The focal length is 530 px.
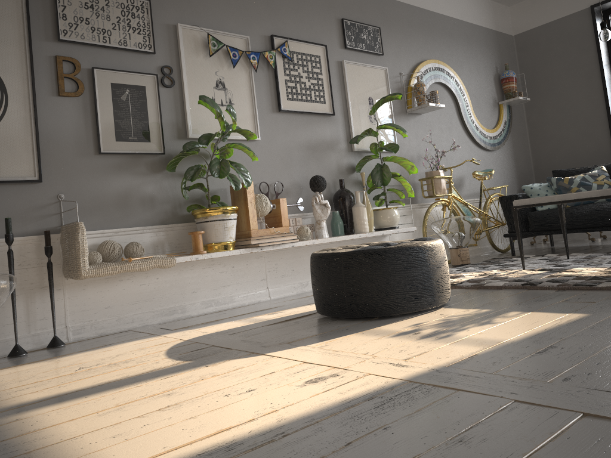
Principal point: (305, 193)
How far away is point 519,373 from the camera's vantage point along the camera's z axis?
1458mm

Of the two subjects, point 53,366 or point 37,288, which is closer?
point 53,366

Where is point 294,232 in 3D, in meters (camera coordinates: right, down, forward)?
(-0.08, 0.30, 3.90)

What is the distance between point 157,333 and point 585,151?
5.32 m

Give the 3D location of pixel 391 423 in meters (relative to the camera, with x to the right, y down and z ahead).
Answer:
(0.19, 0.52, 1.20)

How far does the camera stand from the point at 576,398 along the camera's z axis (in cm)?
122

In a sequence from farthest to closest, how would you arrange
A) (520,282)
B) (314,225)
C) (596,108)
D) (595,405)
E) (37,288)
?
(596,108)
(314,225)
(520,282)
(37,288)
(595,405)

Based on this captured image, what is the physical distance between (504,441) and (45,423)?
48.3 inches

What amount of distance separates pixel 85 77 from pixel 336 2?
2410 mm

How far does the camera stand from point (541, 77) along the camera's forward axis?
6451 millimetres

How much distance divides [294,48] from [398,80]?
51.1 inches

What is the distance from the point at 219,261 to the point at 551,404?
2.63 metres

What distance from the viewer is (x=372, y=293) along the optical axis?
2.50 metres

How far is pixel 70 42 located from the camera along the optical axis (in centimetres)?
310

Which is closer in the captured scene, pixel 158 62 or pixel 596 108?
pixel 158 62

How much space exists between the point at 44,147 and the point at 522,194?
4154 mm

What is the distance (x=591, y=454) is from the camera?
0.96 m

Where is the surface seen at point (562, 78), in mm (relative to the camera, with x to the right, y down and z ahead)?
(3052, -1358, 6258)

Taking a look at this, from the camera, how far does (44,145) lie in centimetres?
296

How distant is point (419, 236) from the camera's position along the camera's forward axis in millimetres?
4985

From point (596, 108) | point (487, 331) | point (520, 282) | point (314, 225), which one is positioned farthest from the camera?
point (596, 108)

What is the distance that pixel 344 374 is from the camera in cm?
164
